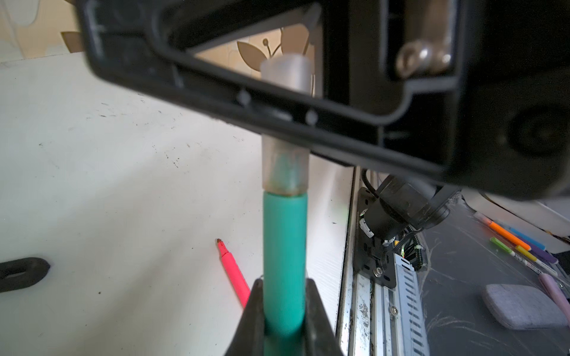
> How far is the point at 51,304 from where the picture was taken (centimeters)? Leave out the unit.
18.6
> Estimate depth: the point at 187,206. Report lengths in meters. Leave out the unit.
0.295
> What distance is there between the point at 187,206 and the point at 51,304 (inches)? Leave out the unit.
5.9
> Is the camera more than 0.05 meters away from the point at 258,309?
yes
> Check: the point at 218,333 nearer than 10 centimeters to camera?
no
